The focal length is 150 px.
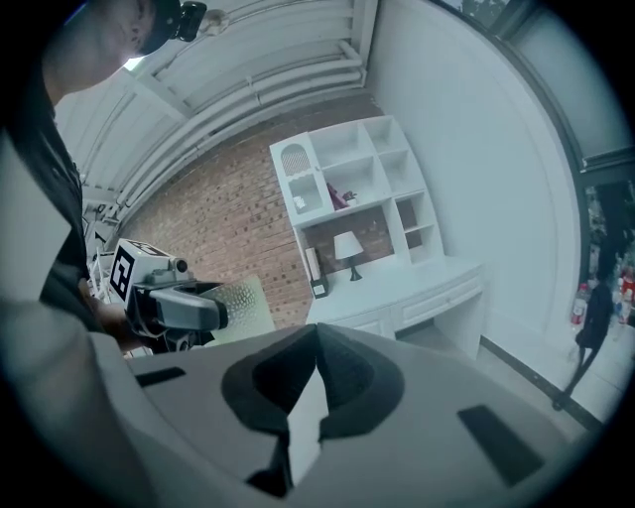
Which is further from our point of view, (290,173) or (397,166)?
(397,166)

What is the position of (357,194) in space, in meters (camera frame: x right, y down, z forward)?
(0.327, -0.476, 1.165)

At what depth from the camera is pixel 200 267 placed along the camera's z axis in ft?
4.628

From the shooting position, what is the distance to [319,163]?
1.149 m

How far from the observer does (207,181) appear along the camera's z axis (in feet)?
4.426

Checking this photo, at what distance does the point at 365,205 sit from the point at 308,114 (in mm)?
1209

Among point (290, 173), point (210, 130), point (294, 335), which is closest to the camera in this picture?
point (294, 335)

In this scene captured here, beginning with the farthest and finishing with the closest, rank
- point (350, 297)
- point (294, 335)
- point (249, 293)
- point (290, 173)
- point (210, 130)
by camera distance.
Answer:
point (210, 130) > point (290, 173) > point (350, 297) > point (249, 293) > point (294, 335)

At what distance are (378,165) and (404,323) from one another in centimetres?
99.3

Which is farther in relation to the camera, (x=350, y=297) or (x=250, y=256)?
(x=250, y=256)

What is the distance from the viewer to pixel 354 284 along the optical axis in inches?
39.81

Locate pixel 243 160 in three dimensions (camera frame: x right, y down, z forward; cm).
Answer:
(-76.2, -95.1, 130.3)

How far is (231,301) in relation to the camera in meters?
0.124

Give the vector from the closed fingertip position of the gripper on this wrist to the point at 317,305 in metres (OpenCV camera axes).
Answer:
(0.007, 0.255, 0.747)

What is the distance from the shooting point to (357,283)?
100.4cm

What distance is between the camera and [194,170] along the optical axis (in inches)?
53.46

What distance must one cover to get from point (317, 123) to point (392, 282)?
1.589 meters

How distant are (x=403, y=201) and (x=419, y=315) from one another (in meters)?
0.967

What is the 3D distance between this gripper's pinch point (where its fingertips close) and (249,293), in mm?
72

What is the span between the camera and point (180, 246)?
1427 mm

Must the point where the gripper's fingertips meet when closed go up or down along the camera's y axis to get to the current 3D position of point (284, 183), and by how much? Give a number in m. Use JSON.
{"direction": "up", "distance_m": 0.535}

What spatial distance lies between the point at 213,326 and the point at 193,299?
0.098ft

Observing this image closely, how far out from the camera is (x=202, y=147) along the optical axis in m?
1.241

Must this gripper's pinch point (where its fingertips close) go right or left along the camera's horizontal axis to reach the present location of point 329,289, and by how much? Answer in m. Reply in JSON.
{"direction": "right", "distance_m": 0.094}

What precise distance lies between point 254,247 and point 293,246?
377mm

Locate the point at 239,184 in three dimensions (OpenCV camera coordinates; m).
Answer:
(-0.780, -0.686, 1.319)

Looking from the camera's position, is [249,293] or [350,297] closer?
[249,293]
